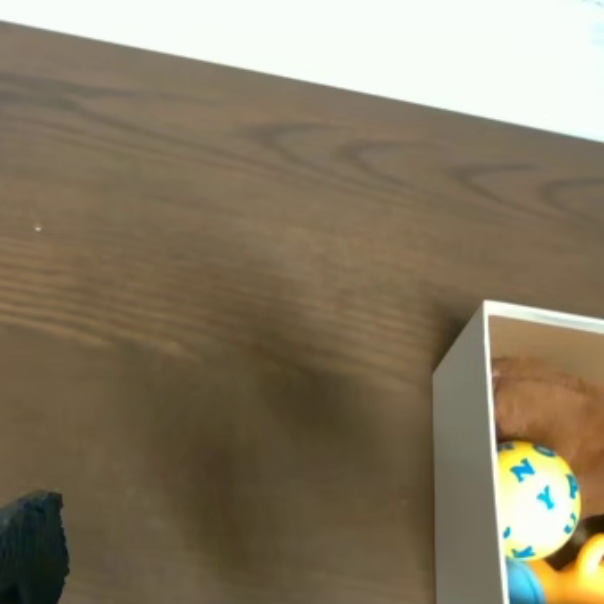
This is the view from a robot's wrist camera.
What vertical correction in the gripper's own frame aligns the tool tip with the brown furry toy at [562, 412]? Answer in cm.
Down: 12.8 centimetres.
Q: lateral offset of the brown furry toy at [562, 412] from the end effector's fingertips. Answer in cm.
Right: 13.7 centimetres.
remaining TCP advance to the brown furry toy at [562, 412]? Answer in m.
0.216 metres.
